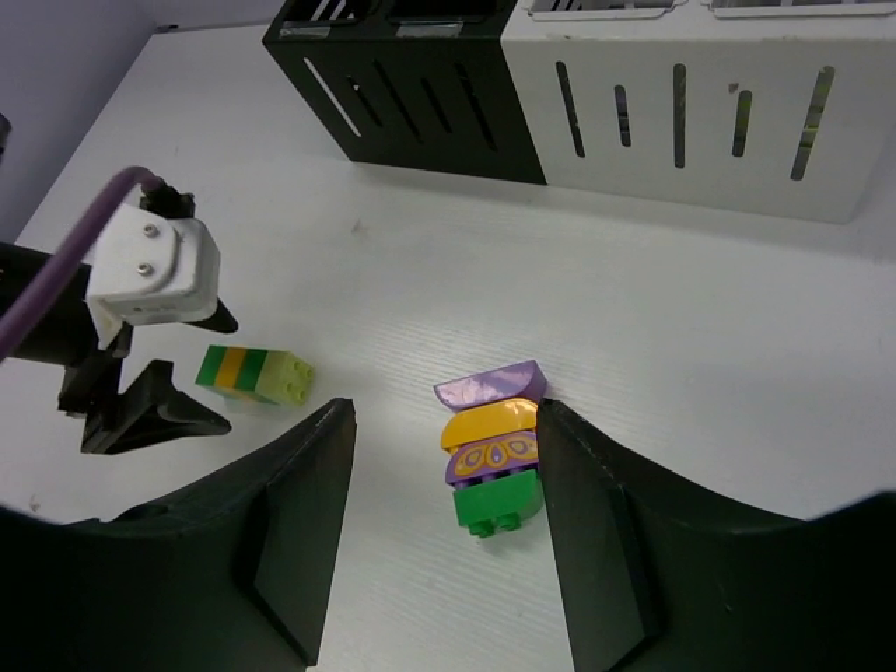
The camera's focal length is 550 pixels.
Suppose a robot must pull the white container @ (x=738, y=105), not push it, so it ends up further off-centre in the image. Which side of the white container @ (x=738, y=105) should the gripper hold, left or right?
Right
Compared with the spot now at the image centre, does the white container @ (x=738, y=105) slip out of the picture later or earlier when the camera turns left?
Earlier
